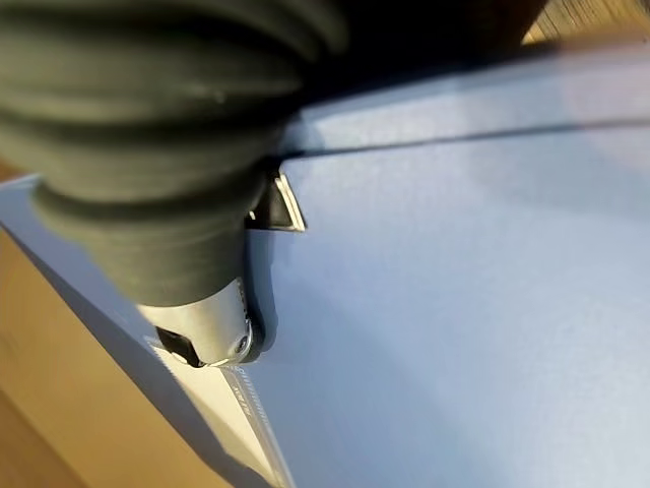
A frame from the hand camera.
How much distance separates the camera from pixel (175, 218) (cm)? Just the number.
8.0
Which one is farther, camera-wise: pixel (452, 417) or pixel (429, 225)?
pixel (452, 417)
depth of pixel (34, 111)
Use cm. Just the number.
6.3
Compute the depth of pixel (368, 210) in camera coordinates. Use cm. Just the number.
6.5
Which of these is closer to the viewer: pixel (450, 379) or pixel (168, 116)?
pixel (168, 116)
How far do you reckon pixel (452, 417) is from pixel (429, 225) (cm)? Just the number.
7.2
How far is pixel (450, 379) to pixel (34, 111) (cm)? Just the number.
11.6
